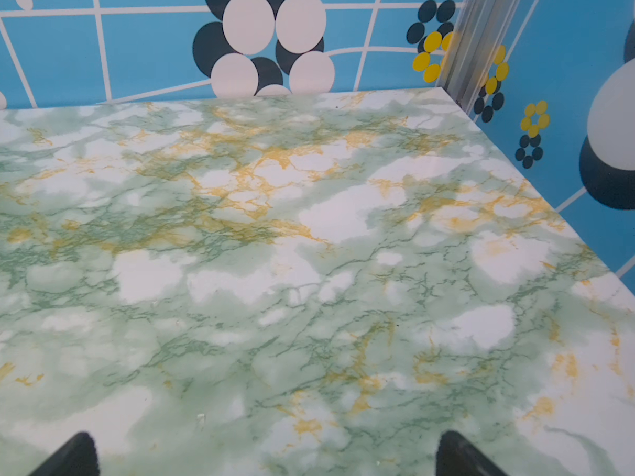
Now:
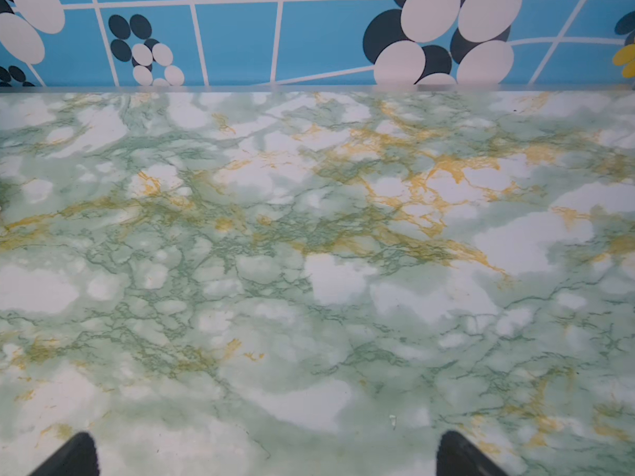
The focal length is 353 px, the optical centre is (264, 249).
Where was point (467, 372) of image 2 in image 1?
[288, 346]
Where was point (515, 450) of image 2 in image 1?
[338, 420]
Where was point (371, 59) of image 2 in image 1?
[206, 73]
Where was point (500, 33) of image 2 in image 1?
[316, 44]
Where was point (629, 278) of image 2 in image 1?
[438, 231]
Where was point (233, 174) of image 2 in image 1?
[41, 183]
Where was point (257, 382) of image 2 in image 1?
[29, 411]
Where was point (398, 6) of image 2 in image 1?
[218, 19]
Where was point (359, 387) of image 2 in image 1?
[163, 389]
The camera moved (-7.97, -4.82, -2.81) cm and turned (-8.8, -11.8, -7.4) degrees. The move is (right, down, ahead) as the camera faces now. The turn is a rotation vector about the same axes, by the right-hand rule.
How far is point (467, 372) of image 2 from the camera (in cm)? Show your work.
In image 1: (288, 346)
Lens distortion: small, but non-square pixels can throw off triangulation
Estimated depth ~ 22.4 cm
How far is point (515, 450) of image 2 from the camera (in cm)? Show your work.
In image 1: (338, 420)
Lens distortion: small, but non-square pixels can throw off triangulation
Estimated depth ~ 20.0 cm
